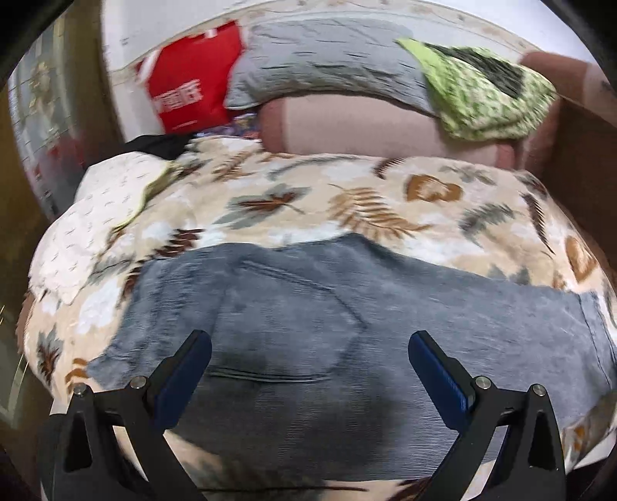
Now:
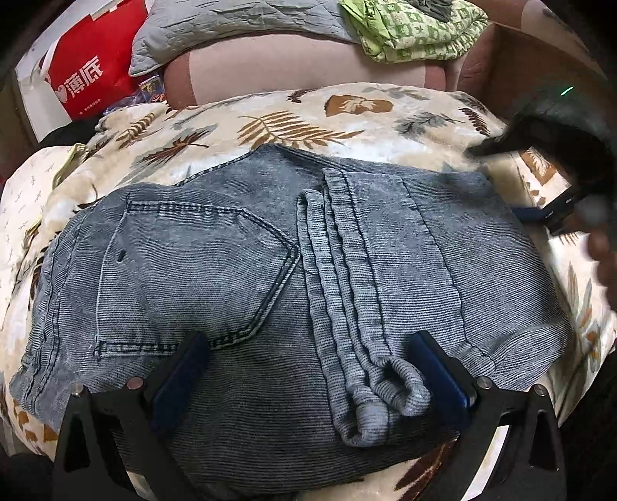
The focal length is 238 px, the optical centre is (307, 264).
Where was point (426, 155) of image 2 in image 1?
[481, 257]
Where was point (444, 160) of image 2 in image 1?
[494, 261]
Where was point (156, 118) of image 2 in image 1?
[250, 156]
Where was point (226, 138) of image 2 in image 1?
[319, 208]
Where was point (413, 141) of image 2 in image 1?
[473, 243]
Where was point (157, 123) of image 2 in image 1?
[251, 163]
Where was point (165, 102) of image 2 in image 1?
[258, 141]
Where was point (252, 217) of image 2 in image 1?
[340, 298]
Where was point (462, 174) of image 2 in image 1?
[506, 281]
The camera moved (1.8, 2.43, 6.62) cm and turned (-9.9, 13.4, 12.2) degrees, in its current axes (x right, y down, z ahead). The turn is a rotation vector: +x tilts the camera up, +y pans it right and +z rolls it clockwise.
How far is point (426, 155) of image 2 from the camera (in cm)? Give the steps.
Match in image 1: (481, 257)
Lens distortion: too large to triangulate
Estimated depth ≈ 21.7 cm
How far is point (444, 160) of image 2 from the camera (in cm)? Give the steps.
Match in image 1: (494, 261)
Lens distortion: too large to triangulate
Estimated depth ≈ 22.4 cm
